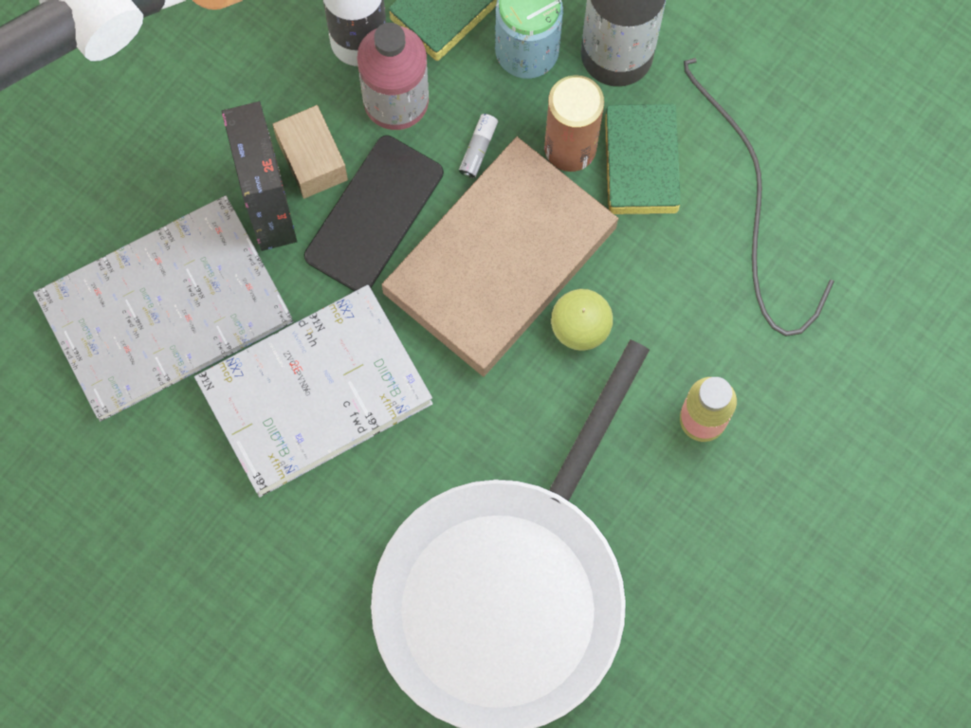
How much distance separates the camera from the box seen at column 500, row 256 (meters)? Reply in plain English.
I'd estimate 1.99 m.
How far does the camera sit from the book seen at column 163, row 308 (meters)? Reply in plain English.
Around 1.99 m.
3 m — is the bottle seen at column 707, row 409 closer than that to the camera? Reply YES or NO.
YES
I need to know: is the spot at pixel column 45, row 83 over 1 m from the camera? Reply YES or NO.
YES
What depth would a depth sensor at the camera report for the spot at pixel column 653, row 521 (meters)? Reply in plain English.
Roughly 1.95 m.
